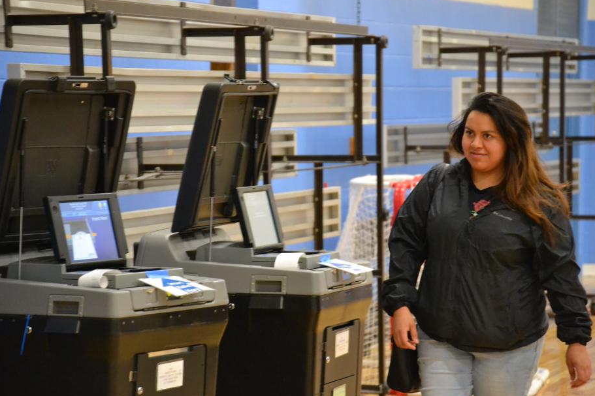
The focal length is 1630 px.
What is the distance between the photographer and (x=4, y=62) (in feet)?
20.3

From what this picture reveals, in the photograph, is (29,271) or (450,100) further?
(450,100)

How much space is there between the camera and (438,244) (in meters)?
4.56

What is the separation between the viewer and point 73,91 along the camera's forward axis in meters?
4.91

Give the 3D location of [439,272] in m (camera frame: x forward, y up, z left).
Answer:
(4.55, -0.21, -0.39)

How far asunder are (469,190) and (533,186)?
0.20 meters

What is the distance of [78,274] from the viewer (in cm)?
466

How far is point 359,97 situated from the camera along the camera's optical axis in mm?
8169

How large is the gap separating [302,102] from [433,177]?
3624 mm

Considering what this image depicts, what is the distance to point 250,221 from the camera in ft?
19.7

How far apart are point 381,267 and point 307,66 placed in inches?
55.3

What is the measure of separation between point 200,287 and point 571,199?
919 cm

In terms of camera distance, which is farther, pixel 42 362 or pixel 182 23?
pixel 182 23

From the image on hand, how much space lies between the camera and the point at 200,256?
5.86 metres

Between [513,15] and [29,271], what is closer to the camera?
[29,271]

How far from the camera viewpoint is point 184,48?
6957mm

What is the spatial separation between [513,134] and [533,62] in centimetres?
832

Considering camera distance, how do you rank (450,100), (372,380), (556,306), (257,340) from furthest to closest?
(450,100)
(372,380)
(257,340)
(556,306)

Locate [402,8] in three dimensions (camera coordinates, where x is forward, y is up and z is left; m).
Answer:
(10.96, 1.27, -0.71)

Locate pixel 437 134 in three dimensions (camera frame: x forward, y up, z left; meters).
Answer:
(11.56, 0.45, -0.99)

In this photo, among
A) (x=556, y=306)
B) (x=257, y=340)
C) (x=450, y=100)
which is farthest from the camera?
(x=450, y=100)

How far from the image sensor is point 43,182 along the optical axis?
5046 millimetres

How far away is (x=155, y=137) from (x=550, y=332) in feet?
16.2
